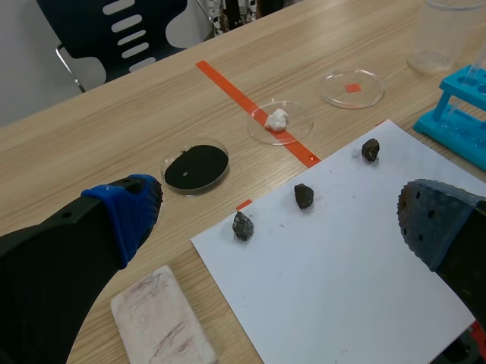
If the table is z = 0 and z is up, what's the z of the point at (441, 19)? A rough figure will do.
7 centimeters.
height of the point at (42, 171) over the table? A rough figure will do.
0 centimeters.
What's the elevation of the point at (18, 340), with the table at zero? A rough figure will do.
22 centimeters.
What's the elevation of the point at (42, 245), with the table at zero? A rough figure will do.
23 centimeters.
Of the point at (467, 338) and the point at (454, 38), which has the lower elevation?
The point at (467, 338).
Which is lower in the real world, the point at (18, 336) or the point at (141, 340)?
The point at (141, 340).
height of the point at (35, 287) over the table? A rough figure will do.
22 centimeters.
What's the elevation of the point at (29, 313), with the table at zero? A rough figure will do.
22 centimeters.
